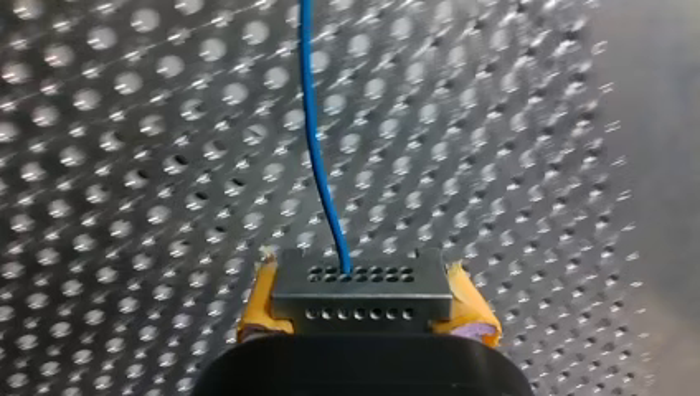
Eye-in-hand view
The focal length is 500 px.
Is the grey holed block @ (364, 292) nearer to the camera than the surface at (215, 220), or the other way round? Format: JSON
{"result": "grey holed block @ (364, 292)"}
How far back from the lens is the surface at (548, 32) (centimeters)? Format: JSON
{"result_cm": 22.3}
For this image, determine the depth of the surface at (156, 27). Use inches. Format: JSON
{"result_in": 8.2}
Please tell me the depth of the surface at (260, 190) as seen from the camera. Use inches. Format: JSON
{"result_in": 9.5}
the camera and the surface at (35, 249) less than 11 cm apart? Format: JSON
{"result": false}
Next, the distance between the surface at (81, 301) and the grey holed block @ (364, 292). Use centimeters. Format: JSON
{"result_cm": 20.6}
